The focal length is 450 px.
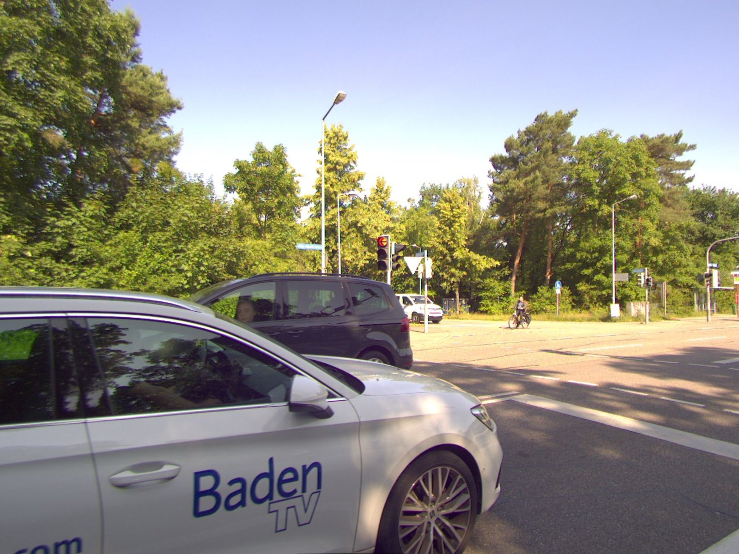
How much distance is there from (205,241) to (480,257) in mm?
28137

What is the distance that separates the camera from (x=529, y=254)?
4609 cm

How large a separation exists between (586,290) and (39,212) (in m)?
36.2

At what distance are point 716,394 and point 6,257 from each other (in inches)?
697

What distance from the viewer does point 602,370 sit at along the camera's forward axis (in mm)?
8538

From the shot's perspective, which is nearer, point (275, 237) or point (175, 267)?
point (175, 267)

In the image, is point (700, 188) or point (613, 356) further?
point (700, 188)

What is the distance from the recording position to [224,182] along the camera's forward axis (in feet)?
95.7

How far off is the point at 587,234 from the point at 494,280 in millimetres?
8806

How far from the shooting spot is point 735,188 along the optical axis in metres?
57.9

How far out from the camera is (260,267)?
2021cm

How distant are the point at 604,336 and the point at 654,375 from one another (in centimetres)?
882

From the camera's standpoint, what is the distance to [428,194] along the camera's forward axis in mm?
59674

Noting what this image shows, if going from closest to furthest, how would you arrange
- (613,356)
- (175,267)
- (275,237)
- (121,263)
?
(613,356) < (121,263) < (175,267) < (275,237)

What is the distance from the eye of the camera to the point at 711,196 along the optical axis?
54.1 meters

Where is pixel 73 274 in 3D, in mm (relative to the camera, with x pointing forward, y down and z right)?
(15297, -91, -10217)

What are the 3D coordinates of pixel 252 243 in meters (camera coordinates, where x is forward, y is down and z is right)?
(21.16, -1.50, -5.51)

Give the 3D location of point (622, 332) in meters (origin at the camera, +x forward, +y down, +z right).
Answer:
(18.18, 2.08, 9.91)

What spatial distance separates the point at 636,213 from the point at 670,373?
137 feet

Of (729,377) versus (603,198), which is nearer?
(729,377)

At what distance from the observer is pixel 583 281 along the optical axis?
37.1 m

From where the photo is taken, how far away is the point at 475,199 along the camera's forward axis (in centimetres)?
5057

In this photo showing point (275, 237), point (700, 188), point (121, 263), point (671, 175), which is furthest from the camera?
point (700, 188)
